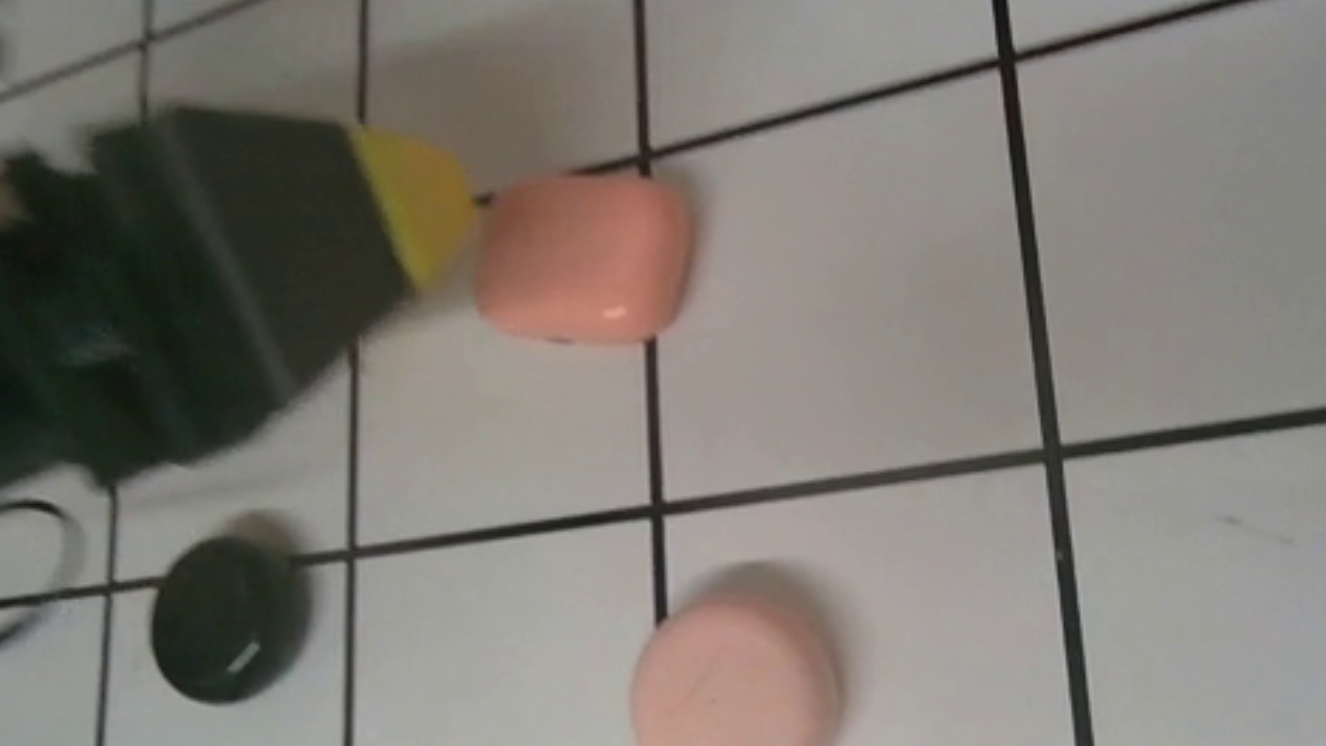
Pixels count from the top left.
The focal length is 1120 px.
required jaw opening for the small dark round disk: 4.5 cm
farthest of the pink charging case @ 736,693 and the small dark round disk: The small dark round disk
